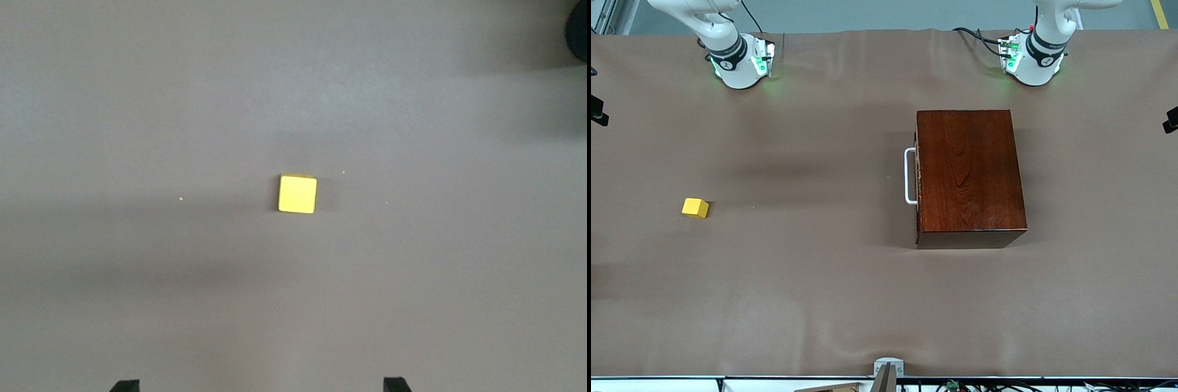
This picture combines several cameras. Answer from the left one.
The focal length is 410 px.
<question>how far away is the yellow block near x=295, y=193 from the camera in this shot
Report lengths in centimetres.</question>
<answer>Depth: 58.1 cm.</answer>
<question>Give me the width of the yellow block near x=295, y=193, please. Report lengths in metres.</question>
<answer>roughly 0.054 m</answer>
